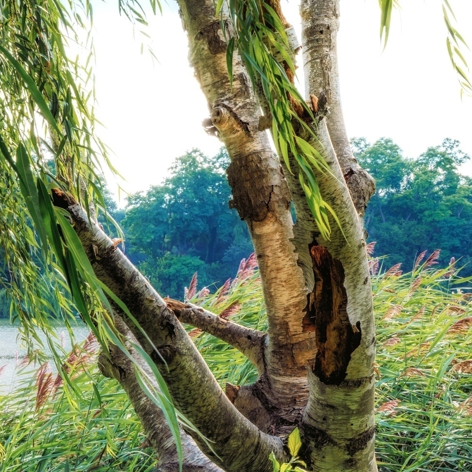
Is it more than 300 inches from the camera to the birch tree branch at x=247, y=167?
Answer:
No
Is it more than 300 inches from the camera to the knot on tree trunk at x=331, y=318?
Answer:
No
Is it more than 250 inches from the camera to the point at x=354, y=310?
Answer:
No
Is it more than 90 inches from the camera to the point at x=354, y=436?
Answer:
Yes
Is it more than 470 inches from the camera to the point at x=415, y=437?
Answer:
No
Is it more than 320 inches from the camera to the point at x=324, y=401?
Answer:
No
